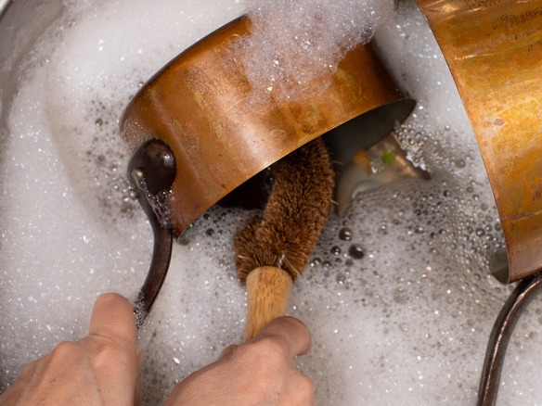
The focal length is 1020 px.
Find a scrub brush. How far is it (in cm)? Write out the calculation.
Pixel: (284, 233)
Edge pixels: (245, 340), (317, 138)
Size in the image = √((317 - 245)² + (340 - 138)²) = 214 px
Physical size ≈ 11.8 cm
Depth = focal length · physical size / size in the image = 1020 · 11.8 / 214 = 56.2 cm
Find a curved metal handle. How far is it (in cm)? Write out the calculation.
Pixel: (152, 203)
Edge pixels: (137, 327), (154, 140)
Size in the image = √((154 - 137)² + (327 - 140)²) = 188 px
Physical size ≈ 9.6 cm
Depth = focal length · physical size / size in the image = 1020 · 9.6 / 188 = 52.1 cm
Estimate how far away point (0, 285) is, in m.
0.587
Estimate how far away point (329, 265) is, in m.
0.601
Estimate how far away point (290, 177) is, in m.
0.565
